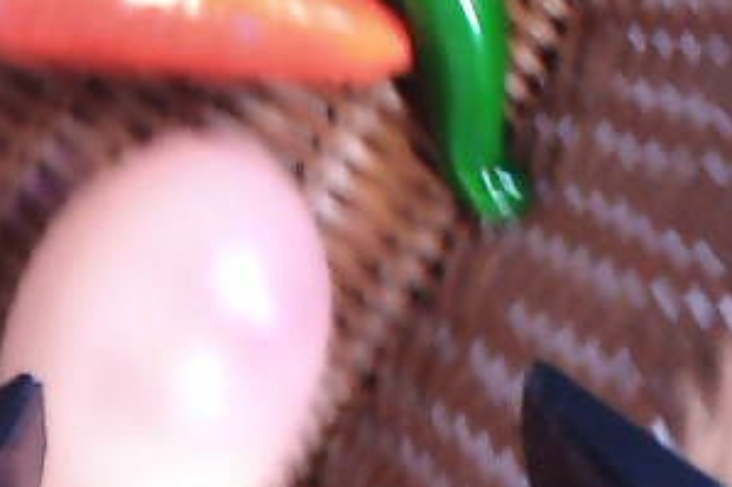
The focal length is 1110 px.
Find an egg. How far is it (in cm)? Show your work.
Location: (167, 316)
Edge pixels: (9, 324), (316, 385)
Size in pixels = √((316 − 9)² + (385 − 324)²) = 313 px
Real size ≈ 4.3 cm
Distance = focal length × real size ÷ size in pixels = 1110 × 4.3 ÷ 313 = 15.2 cm
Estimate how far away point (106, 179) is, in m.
0.153
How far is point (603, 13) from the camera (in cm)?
18.2
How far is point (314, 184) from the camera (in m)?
0.182
